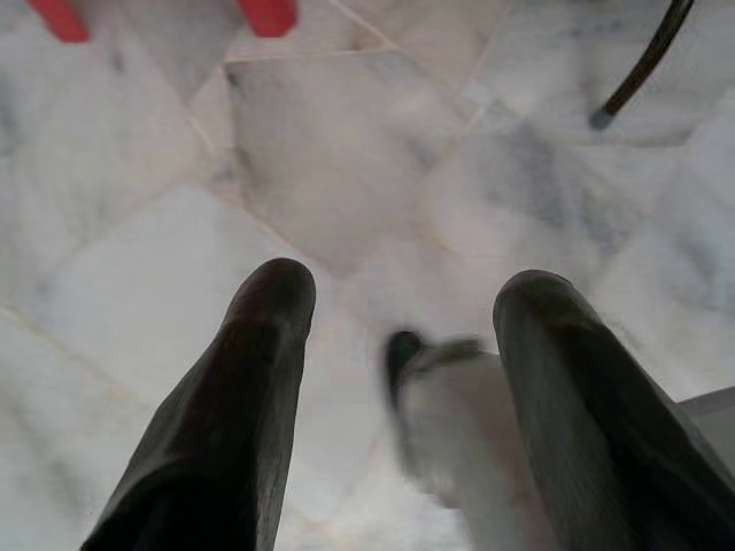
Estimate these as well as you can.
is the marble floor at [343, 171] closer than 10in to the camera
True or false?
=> False.
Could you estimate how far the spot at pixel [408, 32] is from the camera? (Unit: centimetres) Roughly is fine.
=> Roughly 67cm.
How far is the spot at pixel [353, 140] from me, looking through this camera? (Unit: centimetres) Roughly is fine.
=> Roughly 66cm from the viewpoint.
